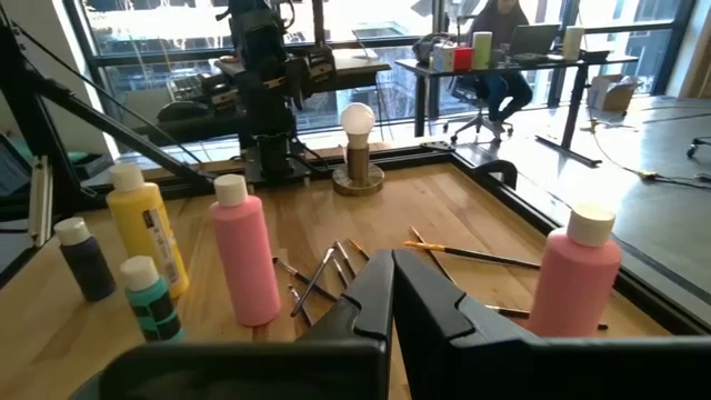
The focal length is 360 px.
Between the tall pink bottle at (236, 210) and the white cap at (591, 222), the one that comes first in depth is the white cap.
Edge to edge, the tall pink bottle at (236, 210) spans 4.7 cm.
